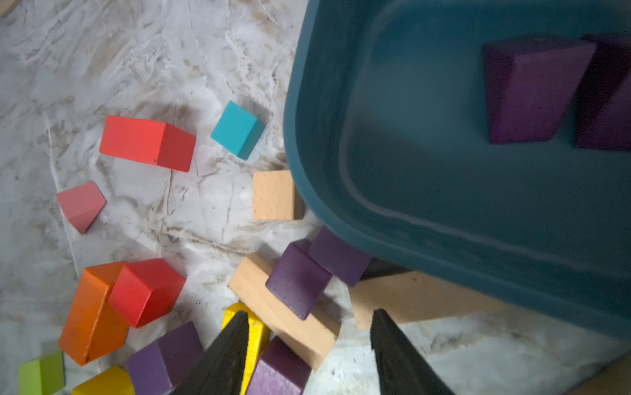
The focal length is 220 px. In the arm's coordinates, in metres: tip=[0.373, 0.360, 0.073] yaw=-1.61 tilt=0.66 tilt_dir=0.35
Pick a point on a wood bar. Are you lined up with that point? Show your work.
Wood bar: at (283, 317)
Where the gripper would land, going straight down: (334, 291)
Offset right in the picture ≈ -0.030 m
Offset up in the picture ≈ -0.013 m
Picture right, in the arm's axes = (cos(yaw), sin(yaw)) = (cos(-1.61), sin(-1.61)) = (-0.039, -0.999)
Picture up, in the arm's axes = (-sin(yaw), cos(yaw)) = (0.999, -0.039)
Move = offset right × picture right + offset up × picture up = -0.030 × (-0.039, -0.999) + (-0.013) × (0.999, -0.039) = (-0.012, 0.030) m
Goal = tip + move = (0.373, 0.360) + (-0.012, 0.030) = (0.361, 0.390) m
Distance to move = √((-0.012)² + 0.030²) = 0.032 m
Lined up (within 0.02 m)? 0.032 ≥ 0.02, so no
